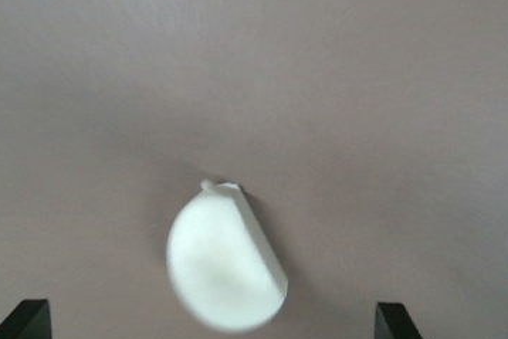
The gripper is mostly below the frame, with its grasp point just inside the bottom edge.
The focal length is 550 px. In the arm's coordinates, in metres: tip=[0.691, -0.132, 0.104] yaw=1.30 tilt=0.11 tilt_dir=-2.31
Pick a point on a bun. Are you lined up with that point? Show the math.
Bun: pixel (226, 264)
Where the gripper would land: (242, 257)
Offset right in the picture ≈ -0.007 m
Offset up in the picture ≈ -0.003 m
Picture right, in the arm's axes = (cos(yaw), sin(yaw)) = (cos(1.30), sin(1.30)) = (0.267, 0.964)
Picture up, in the arm's axes = (-sin(yaw), cos(yaw)) = (-0.964, 0.267)
Move = offset right · picture right + offset up · picture up = -0.007 · (0.267, 0.964) + (-0.003) · (-0.964, 0.267) = (0.001, -0.008) m
Goal = tip + move = (0.691, -0.132) + (0.001, -0.008) = (0.692, -0.140) m
Distance to move = √(0.001² + (-0.008)²) = 0.008 m
Lined up (within 0.02 m)? 0.008 < 0.02, so yes
